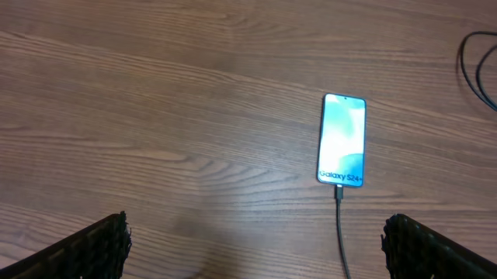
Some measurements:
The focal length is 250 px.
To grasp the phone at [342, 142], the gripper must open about 7.6 centimeters.
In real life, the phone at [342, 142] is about 15.7 centimeters long.
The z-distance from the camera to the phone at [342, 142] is 42.7 centimeters.
